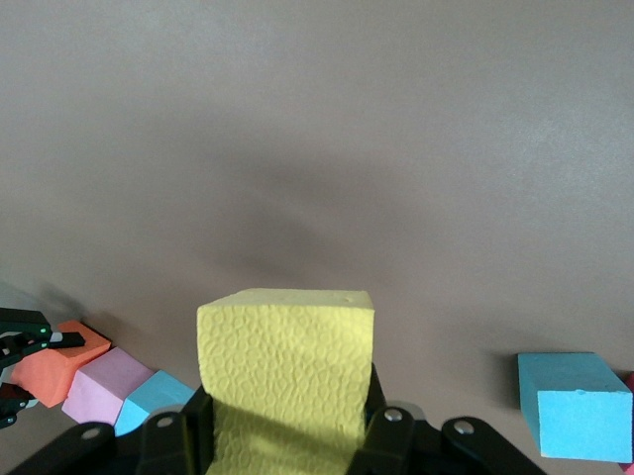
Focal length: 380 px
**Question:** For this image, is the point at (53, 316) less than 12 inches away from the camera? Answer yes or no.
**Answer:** No

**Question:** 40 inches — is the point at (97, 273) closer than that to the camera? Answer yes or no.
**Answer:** Yes

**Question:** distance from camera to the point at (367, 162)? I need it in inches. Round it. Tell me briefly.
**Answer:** 13 inches, roughly.

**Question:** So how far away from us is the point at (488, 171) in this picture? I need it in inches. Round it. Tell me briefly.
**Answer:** I'd say 12 inches.

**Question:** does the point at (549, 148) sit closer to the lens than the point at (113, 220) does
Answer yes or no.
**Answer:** Yes

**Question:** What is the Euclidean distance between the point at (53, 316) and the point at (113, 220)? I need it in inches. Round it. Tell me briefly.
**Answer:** 7 inches or so.

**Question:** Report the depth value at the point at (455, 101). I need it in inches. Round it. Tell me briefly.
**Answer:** About 12 inches.

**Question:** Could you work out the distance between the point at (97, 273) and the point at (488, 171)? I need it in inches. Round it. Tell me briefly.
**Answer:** Roughly 17 inches.

